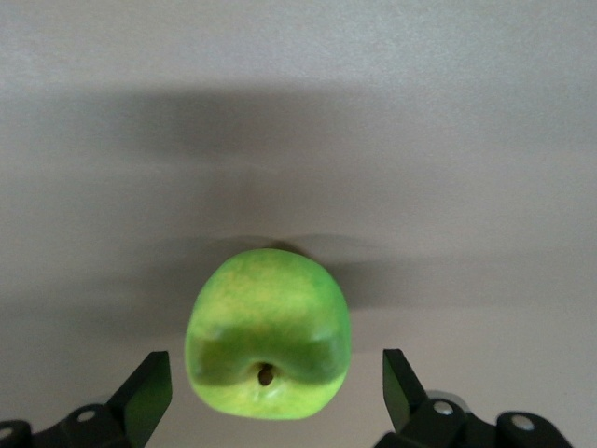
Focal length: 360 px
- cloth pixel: not in view
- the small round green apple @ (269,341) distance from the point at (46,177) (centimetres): 14.7
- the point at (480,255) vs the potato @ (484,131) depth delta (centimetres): not found
